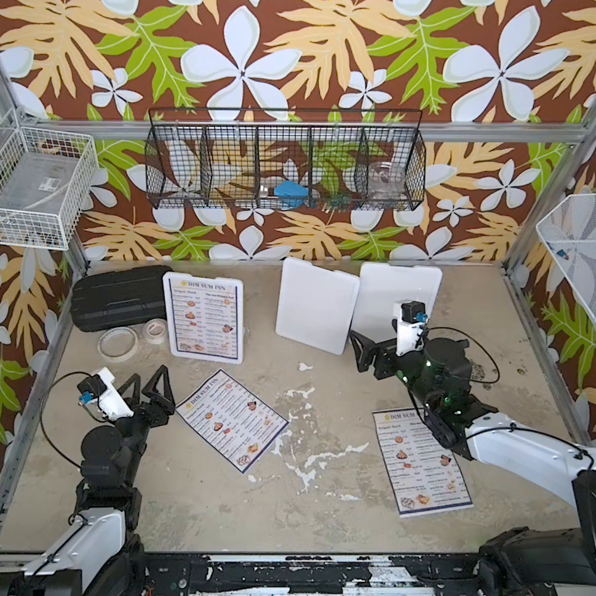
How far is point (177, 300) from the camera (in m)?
0.954
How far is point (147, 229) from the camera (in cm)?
119.0
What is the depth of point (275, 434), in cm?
92.4
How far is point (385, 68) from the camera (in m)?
0.867
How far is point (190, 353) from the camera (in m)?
1.029
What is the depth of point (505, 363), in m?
1.036
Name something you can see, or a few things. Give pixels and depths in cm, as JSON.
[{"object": "black plastic case", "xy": [102, 300], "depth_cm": 106.8}, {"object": "black wire basket", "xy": [226, 157], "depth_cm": 101.1}, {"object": "black base rail", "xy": [163, 581], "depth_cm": 75.1}, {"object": "blue object in basket", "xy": [291, 194], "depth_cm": 95.8}, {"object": "white wire basket", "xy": [28, 186], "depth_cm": 86.3}]
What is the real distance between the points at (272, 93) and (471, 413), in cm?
69.9
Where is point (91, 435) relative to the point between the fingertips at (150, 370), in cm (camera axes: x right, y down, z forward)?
-3.5, 6.8, -18.0
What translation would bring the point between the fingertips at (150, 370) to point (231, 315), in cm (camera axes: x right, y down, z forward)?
13.7, -10.0, 12.7
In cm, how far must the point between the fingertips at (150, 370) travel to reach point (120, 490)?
22.4
